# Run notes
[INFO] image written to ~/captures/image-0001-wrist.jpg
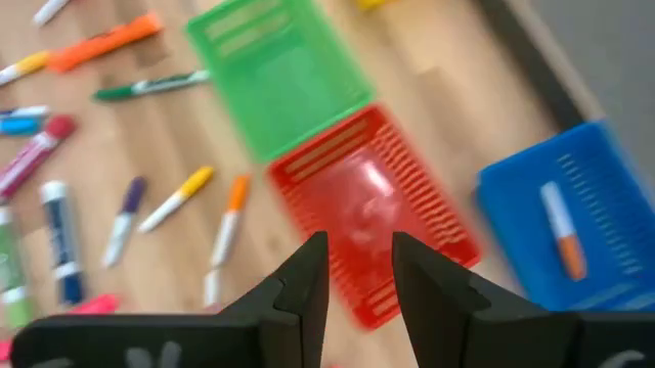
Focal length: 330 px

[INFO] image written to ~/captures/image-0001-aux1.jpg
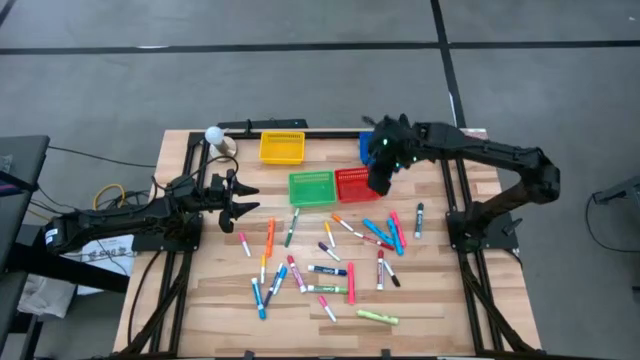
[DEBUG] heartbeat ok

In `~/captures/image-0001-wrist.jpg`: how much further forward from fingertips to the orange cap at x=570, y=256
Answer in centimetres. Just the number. 16
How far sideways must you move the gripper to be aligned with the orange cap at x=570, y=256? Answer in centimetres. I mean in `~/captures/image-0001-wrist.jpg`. right: 21
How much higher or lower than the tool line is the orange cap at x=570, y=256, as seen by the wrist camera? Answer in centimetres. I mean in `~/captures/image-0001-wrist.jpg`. down: 11
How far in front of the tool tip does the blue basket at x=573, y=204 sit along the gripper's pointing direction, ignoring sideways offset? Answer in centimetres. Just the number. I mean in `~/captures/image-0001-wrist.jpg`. 19
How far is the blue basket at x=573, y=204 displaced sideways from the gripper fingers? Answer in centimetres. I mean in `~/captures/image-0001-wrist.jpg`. right: 22
